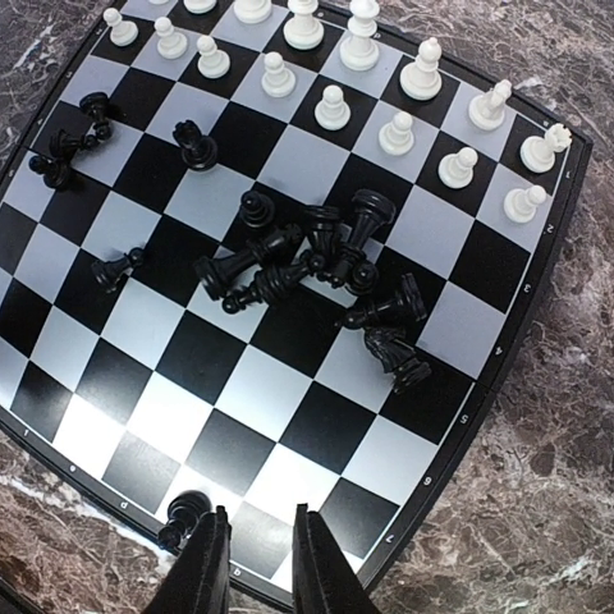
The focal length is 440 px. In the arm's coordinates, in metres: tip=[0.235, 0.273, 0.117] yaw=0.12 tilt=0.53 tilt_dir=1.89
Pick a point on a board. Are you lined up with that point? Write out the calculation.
Board: pixel (150, 395)
Spot straight below the gripper: (285, 443)
Error right in the picture: about -0.061 m
Error up in the picture: about 0.019 m
Picture right, in the arm's axes = (cos(yaw), sin(yaw)) = (cos(0.12), sin(0.12)) = (0.993, 0.120)
Picture up, in the arm's axes = (-sin(yaw), cos(yaw)) = (-0.120, 0.993)
Move = error right * picture right + error up * picture up = -0.061 * (0.993, 0.120) + 0.019 * (-0.120, 0.993) = (-0.063, 0.012) m
New position = tip + move = (0.235, 0.273) + (-0.063, 0.012) = (0.172, 0.285) m
Length of the move = sqrt((-0.063)^2 + 0.012^2) = 0.064 m
Lined up (within 0.02 m)? 0.064 >= 0.02, so no
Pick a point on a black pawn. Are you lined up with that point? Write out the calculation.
Black pawn: pixel (184, 512)
Spot straight below the gripper: (285, 443)
Error right in the picture: about -0.043 m
Error up in the picture: about -0.032 m
Picture right, in the arm's axes = (cos(yaw), sin(yaw)) = (cos(0.12), sin(0.12)) = (0.993, 0.120)
Picture up, in the arm's axes = (-sin(yaw), cos(yaw)) = (-0.120, 0.993)
Move = error right * picture right + error up * picture up = -0.043 * (0.993, 0.120) + (-0.032) * (-0.120, 0.993) = (-0.039, -0.037) m
New position = tip + move = (0.235, 0.273) + (-0.039, -0.037) = (0.196, 0.236) m
Length of the move = sqrt((-0.039)^2 + (-0.037)^2) = 0.054 m
Lined up (within 0.02 m)? 0.054 >= 0.02, so no
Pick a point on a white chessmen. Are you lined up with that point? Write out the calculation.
White chessmen: pixel (420, 79)
Spot straight below the gripper: (285, 443)
Error right in the picture: about 0.064 m
Error up in the picture: about 0.160 m
Picture right, in the arm's axes = (cos(yaw), sin(yaw)) = (cos(0.12), sin(0.12)) = (0.993, 0.120)
Picture up, in the arm's axes = (-sin(yaw), cos(yaw)) = (-0.120, 0.993)
Move = error right * picture right + error up * picture up = 0.064 * (0.993, 0.120) + 0.160 * (-0.120, 0.993) = (0.044, 0.167) m
New position = tip + move = (0.235, 0.273) + (0.044, 0.167) = (0.279, 0.440) m
Length of the move = sqrt(0.044^2 + 0.167^2) = 0.173 m
Lined up (within 0.02 m)? 0.173 >= 0.02, so no
